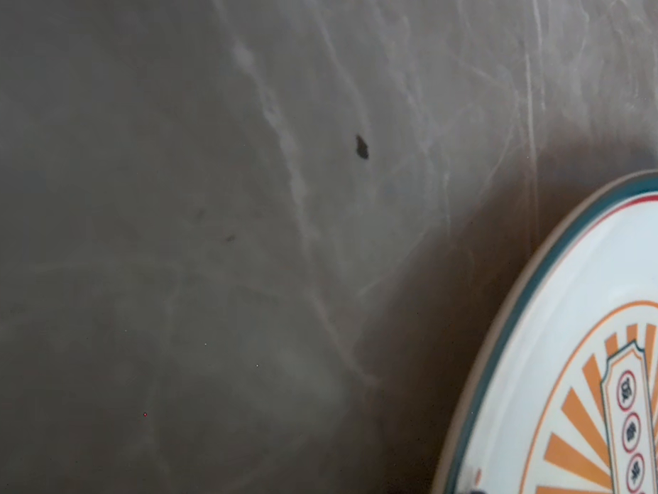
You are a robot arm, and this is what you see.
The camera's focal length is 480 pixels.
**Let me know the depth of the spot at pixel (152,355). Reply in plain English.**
The camera sees the spot at pixel (152,355) at a depth of 77 millimeters.

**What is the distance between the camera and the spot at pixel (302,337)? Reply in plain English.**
The range from the camera to the spot at pixel (302,337) is 88 millimeters.

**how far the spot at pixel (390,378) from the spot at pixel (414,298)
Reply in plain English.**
The segment joining the spot at pixel (390,378) and the spot at pixel (414,298) has a length of 16 millimeters.

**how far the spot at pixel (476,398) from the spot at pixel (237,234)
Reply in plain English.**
Straight-line distance, the spot at pixel (476,398) to the spot at pixel (237,234): 52 millimeters.

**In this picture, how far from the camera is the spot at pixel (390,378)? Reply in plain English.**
In camera coordinates, the spot at pixel (390,378) has a depth of 96 millimeters.

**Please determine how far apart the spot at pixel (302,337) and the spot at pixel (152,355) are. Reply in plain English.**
The spot at pixel (302,337) and the spot at pixel (152,355) are 23 millimeters apart.

